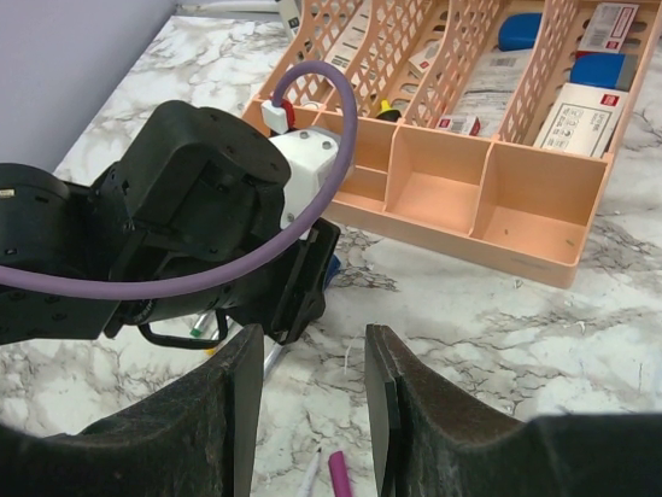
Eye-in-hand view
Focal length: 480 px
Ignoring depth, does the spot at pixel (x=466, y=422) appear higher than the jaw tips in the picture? no
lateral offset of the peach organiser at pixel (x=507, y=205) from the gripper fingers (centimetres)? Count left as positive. -16.3
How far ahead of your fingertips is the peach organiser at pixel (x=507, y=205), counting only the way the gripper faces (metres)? 0.234
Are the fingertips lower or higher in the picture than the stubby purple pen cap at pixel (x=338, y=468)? higher
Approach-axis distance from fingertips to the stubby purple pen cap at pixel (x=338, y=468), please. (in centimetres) 3.8
